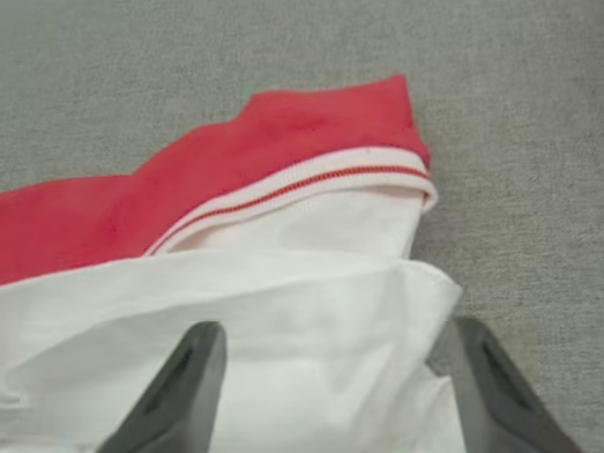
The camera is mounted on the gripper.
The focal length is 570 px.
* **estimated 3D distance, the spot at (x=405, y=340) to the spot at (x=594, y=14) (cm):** 17.3
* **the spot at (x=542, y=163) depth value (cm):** 19.1
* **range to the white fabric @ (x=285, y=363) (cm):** 13.2
